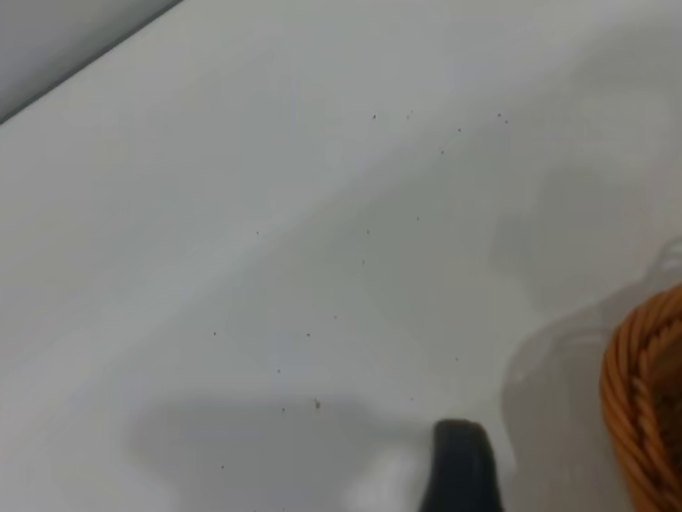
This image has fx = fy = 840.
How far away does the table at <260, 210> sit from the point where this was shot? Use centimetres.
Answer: 38.4 cm
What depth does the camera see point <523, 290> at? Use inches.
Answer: 14.8 in
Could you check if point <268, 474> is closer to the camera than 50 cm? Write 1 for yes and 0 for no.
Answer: 1
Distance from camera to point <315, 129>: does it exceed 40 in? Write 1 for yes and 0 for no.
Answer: 0
